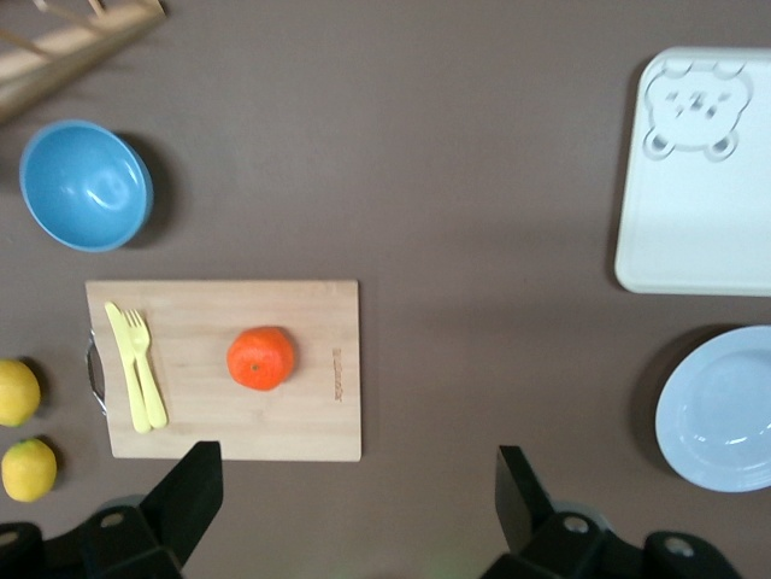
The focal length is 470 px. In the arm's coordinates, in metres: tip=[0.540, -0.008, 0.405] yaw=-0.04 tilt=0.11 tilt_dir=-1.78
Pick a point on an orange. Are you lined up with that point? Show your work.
Orange: pixel (260, 356)
Spot straight below the gripper: (386, 281)
Offset right in the picture ≈ -0.140 m
Offset up in the picture ≈ -0.072 m
Picture right, in the arm's axes = (cos(yaw), sin(yaw)) = (cos(-0.04), sin(-0.04)) = (0.999, -0.040)
Picture up, in the arm's axes = (-sin(yaw), cos(yaw)) = (0.040, 0.999)
Move = offset right × picture right + offset up × picture up = -0.140 × (0.999, -0.040) + (-0.072) × (0.040, 0.999) = (-0.143, -0.066) m
Target = tip + move = (0.540, -0.008) + (-0.143, -0.066) = (0.397, -0.074) m
Length of the move = √((-0.143)² + (-0.066)²) = 0.157 m
Lined up (within 0.02 m)? 0.157 ≥ 0.02, so no
